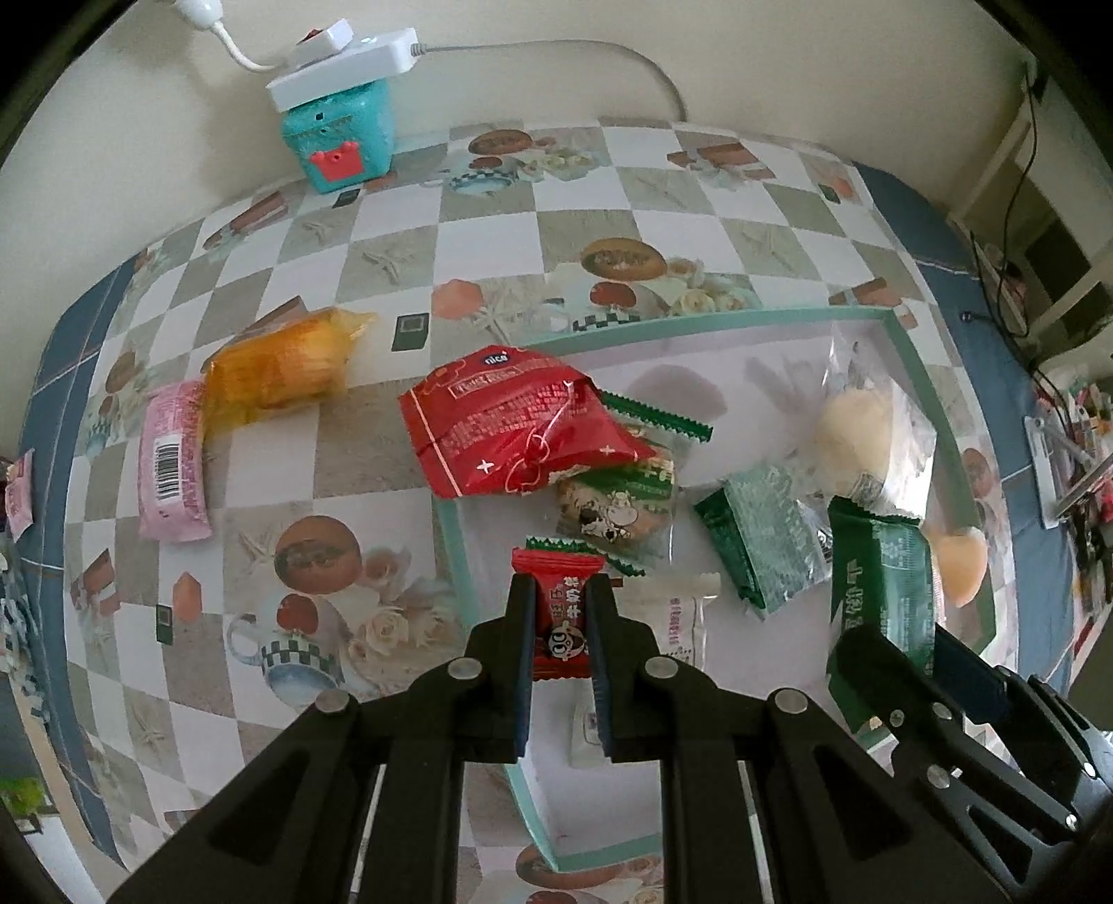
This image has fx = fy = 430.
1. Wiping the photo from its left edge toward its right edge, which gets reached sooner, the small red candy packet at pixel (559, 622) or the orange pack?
The orange pack
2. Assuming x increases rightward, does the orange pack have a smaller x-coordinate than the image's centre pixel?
Yes
